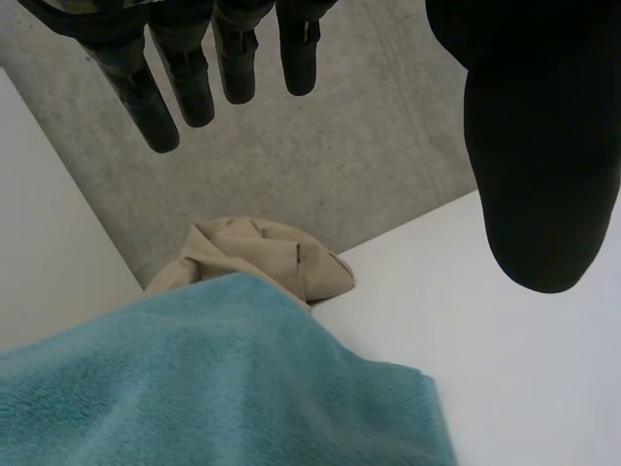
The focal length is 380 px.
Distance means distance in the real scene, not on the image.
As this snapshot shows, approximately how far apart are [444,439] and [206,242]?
339mm

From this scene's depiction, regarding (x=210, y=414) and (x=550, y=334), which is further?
(x=550, y=334)

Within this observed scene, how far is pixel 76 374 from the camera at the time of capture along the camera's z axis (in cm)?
20.2

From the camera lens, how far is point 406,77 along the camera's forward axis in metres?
0.639

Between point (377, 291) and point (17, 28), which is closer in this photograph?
point (377, 291)

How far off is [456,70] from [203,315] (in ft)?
1.906

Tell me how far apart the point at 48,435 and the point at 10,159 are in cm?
48.2

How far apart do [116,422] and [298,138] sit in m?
0.535

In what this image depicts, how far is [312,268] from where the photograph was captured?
538 millimetres

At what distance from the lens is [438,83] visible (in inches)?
25.40

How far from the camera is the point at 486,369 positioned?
11.54 inches

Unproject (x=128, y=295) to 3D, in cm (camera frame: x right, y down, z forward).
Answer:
(-30.4, 9.9, 62.9)

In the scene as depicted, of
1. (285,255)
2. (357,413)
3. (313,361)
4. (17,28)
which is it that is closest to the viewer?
(357,413)

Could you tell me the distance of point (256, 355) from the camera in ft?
0.905

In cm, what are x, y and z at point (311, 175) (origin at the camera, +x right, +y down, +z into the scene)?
(0.1, -10.7, 66.7)

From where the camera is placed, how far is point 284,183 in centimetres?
66.7

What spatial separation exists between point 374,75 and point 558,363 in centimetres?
51.7

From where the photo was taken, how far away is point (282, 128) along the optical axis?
643 millimetres

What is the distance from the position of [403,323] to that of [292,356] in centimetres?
13.4

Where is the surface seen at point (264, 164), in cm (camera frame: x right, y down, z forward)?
(-8.1, -12.3, 65.6)

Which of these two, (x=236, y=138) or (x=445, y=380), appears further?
(x=236, y=138)

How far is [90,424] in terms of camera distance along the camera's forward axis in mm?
189

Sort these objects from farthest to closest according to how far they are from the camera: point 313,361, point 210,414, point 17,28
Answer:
point 17,28 → point 313,361 → point 210,414
